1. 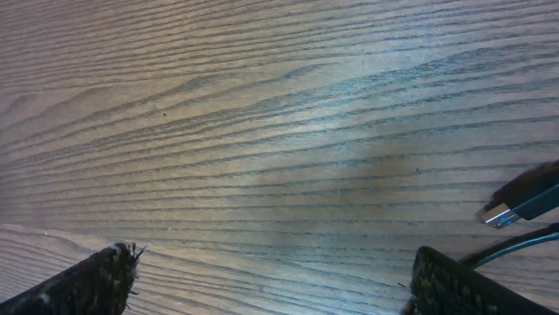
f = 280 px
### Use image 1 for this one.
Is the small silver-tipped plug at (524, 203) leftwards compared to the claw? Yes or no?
no

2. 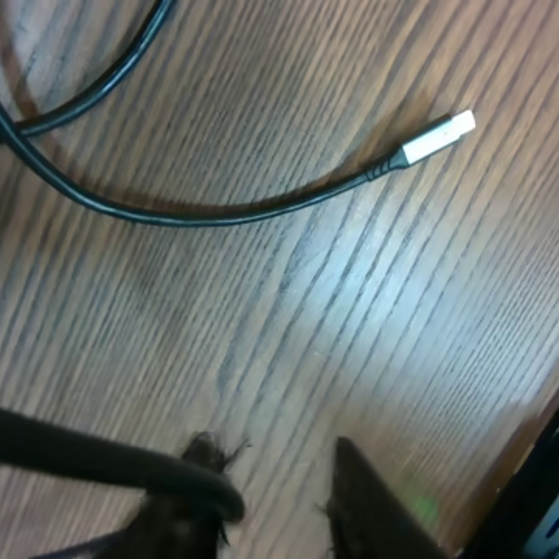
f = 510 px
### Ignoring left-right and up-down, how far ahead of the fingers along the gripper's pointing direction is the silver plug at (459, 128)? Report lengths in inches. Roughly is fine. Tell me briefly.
About 5 inches.

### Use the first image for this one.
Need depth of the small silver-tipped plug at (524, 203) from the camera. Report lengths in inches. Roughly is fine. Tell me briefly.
Maybe 5 inches.

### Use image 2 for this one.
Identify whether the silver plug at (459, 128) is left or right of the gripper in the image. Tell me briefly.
From what I can see, right.

